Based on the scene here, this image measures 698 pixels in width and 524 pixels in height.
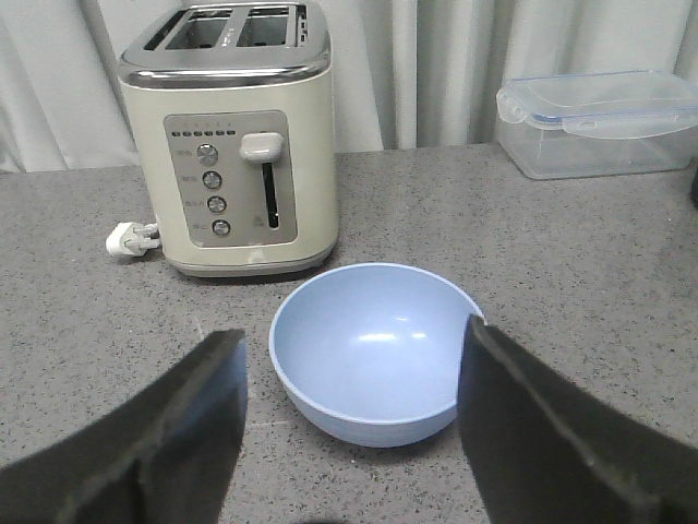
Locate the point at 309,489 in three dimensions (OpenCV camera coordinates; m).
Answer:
(-0.023, 0.141, 0.302)

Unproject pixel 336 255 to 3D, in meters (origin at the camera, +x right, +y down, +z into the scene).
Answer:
(-0.012, 0.017, 0.484)

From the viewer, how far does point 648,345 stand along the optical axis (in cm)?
38.4

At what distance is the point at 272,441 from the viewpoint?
0.328m

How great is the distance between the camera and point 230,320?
1.370ft

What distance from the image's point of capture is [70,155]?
25.06 inches

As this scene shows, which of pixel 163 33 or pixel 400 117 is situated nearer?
pixel 163 33

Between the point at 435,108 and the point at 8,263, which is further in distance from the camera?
the point at 435,108

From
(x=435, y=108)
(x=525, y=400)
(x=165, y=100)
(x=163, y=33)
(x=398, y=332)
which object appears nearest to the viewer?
(x=525, y=400)

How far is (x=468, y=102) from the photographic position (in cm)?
65.9

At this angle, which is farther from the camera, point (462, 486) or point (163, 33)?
point (163, 33)

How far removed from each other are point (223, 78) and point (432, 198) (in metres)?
0.279

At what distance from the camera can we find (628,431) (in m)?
0.074

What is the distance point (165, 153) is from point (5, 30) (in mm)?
325

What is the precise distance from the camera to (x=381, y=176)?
0.607 meters

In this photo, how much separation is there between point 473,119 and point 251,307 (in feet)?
1.336

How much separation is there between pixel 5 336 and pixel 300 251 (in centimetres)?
23.1

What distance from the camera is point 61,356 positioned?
391 mm

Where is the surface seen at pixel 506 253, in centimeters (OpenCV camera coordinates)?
(14.0, 1.4, 48.0)

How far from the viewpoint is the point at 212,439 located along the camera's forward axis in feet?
0.306

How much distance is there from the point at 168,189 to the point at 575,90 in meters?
0.459

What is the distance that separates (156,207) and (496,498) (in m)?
0.368

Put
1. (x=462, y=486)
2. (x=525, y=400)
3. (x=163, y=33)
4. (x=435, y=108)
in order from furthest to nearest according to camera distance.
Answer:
1. (x=435, y=108)
2. (x=163, y=33)
3. (x=462, y=486)
4. (x=525, y=400)
